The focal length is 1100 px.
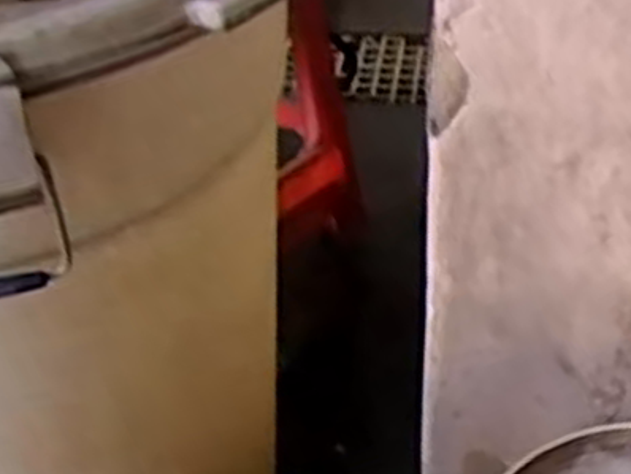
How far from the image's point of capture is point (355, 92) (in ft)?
6.791

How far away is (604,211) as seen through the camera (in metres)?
0.771

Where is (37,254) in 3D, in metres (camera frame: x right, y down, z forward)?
(-0.178, 0.011, 0.706)

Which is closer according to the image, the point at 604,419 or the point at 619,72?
the point at 619,72

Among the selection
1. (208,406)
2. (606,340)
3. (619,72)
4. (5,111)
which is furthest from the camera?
(208,406)

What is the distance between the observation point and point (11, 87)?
587 millimetres

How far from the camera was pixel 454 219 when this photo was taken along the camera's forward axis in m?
0.784

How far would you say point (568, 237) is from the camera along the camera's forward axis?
786 millimetres

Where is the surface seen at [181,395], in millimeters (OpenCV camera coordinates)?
(-110, 130, 901)

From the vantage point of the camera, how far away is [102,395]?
2.758ft

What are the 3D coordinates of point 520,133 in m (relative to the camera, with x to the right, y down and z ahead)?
(0.138, -0.069, 0.744)

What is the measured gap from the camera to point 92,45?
0.608 meters

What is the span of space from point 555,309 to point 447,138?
0.169 meters

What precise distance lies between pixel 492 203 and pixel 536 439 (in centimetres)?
24.4

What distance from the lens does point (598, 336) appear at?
83.3 centimetres

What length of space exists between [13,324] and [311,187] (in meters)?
0.732

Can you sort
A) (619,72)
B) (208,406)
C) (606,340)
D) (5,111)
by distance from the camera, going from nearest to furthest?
1. (5,111)
2. (619,72)
3. (606,340)
4. (208,406)

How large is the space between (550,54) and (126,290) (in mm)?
335

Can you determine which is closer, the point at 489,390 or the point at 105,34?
the point at 105,34

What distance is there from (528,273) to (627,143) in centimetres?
12.3

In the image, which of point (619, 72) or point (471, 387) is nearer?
point (619, 72)

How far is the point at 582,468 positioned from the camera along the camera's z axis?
871 millimetres

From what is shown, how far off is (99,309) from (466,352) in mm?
284
